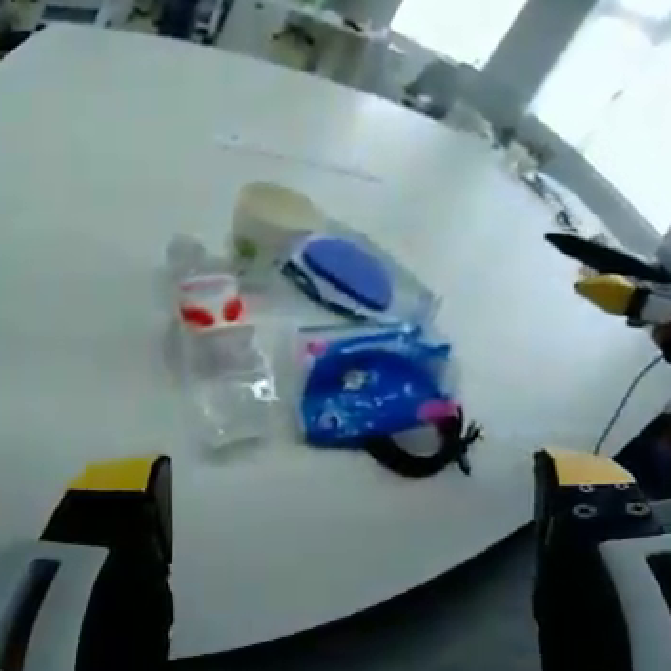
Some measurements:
Q: Would you mind estimating how wide the cup near (275, 216) is in meters? No need to be exact.
A: 0.08
